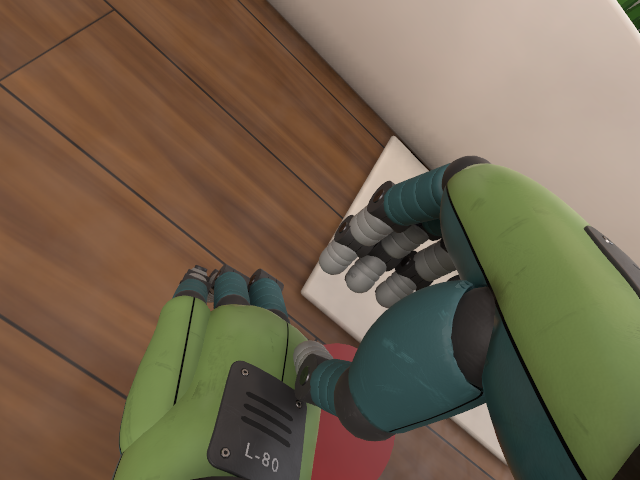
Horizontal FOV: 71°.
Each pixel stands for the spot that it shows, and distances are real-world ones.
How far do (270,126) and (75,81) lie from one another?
181 mm

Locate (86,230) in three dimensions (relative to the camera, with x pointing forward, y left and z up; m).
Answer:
(0.340, 0.178, 0.007)

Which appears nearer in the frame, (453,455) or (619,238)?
(453,455)

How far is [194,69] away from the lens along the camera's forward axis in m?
0.437

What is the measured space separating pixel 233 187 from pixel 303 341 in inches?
10.10

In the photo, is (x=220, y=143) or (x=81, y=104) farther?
(x=220, y=143)

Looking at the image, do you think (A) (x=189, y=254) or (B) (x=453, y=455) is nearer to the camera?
(A) (x=189, y=254)

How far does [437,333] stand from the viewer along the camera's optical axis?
0.314 feet

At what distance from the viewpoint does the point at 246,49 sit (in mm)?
482

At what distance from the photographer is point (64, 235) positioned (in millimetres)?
330

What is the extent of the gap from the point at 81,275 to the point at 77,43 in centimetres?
20.3

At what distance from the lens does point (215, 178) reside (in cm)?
41.4

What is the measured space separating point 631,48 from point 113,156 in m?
0.459

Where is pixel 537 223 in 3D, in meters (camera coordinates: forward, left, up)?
(0.099, -0.049, 0.004)

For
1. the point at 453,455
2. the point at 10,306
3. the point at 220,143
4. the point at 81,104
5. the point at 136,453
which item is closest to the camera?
the point at 136,453

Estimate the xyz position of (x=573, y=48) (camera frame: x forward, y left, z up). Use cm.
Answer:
(41.5, -23.6, 17.8)

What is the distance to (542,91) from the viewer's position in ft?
1.493

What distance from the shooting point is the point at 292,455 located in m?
0.147

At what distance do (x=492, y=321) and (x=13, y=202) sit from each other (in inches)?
13.55

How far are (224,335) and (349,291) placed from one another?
0.291m

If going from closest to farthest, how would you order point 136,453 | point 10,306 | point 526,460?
1. point 526,460
2. point 136,453
3. point 10,306

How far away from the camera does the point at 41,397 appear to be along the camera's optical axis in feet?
0.965

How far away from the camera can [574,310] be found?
79 mm
